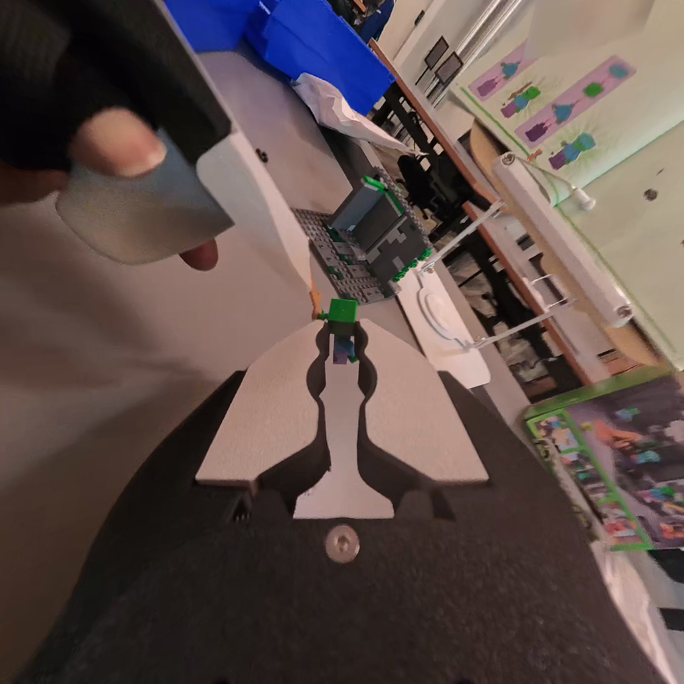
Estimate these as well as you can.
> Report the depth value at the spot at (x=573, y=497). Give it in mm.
approx. 400mm
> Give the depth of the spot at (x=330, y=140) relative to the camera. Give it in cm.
approx. 49.9cm
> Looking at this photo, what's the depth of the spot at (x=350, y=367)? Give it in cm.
approx. 25.1cm
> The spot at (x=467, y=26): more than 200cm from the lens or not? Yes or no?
yes
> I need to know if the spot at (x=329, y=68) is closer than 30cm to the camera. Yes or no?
no
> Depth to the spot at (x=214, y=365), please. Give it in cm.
approx. 17.4cm
